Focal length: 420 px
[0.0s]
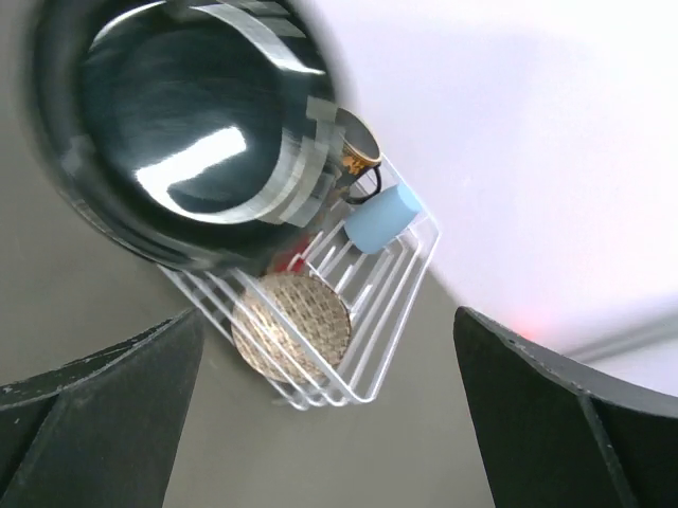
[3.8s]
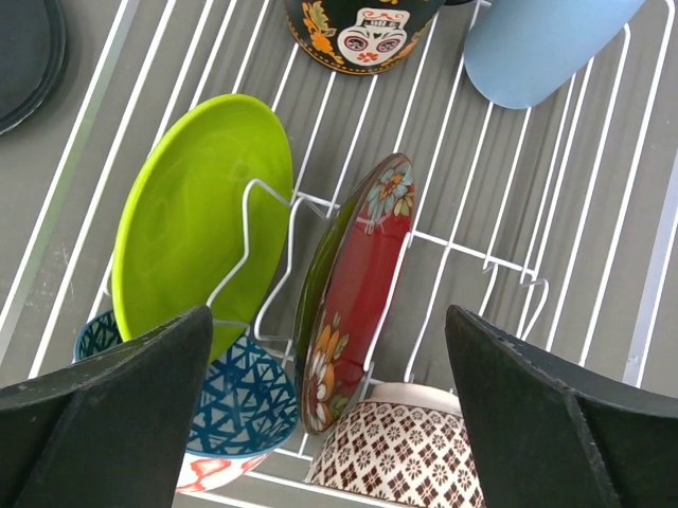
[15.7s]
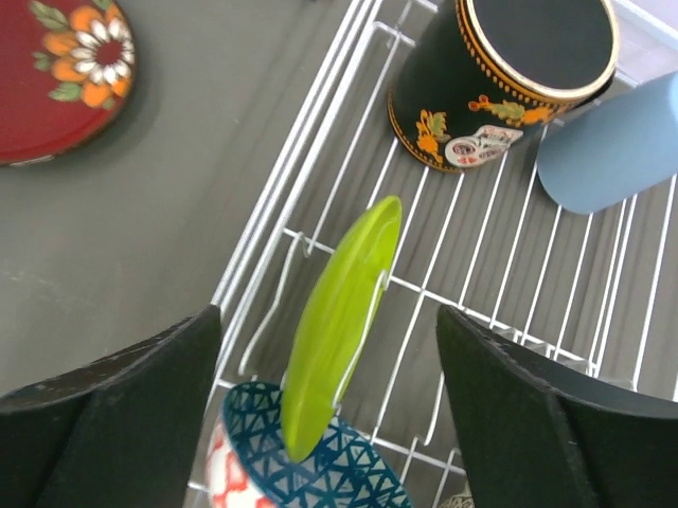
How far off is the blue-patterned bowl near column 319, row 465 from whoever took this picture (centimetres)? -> 26.1
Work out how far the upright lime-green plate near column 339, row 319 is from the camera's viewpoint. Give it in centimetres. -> 19.0
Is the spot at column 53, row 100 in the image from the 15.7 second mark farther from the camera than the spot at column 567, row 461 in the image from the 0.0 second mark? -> Yes.
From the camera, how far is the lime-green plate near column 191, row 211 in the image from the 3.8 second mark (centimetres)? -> 19.7
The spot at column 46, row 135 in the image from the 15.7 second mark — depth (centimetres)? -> 26.2
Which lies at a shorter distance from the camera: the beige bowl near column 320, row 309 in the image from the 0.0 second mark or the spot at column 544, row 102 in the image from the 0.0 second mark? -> beige bowl near column 320, row 309 in the image from the 0.0 second mark
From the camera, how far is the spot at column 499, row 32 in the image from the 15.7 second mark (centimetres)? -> 21.9
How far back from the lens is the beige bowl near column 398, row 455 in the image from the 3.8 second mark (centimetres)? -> 20.1
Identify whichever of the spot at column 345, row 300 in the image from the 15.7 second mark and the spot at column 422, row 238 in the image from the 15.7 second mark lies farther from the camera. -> spot at column 422, row 238 in the image from the 15.7 second mark
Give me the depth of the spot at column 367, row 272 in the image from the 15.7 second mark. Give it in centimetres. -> 20.9
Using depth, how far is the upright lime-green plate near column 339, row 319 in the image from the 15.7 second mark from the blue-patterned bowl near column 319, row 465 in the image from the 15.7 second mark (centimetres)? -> 12.7
